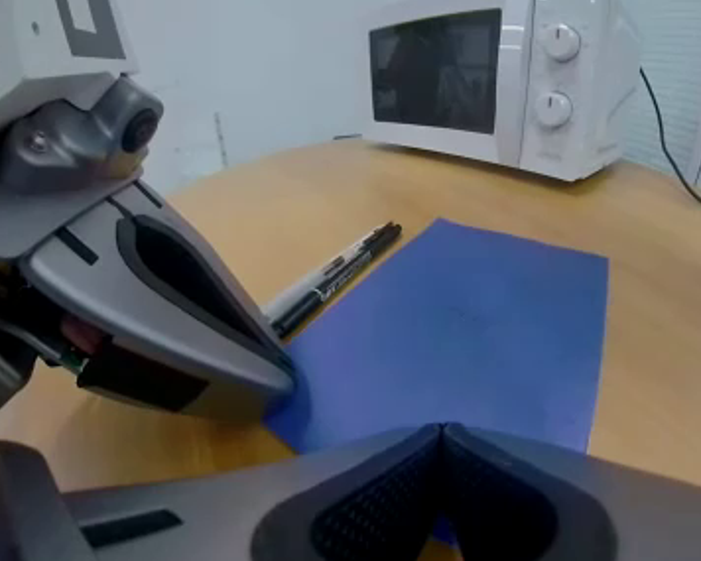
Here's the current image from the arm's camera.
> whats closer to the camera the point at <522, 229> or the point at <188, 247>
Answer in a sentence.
For the point at <522, 229> versus the point at <188, 247>, closer to the camera is the point at <188, 247>.
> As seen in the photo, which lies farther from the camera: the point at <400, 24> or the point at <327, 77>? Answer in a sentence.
As for the point at <400, 24> and the point at <327, 77>, the farther away is the point at <327, 77>.
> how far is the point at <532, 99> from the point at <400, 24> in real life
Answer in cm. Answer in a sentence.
The direct distance between the point at <400, 24> and the point at <532, 99> works out to 25.5 cm.
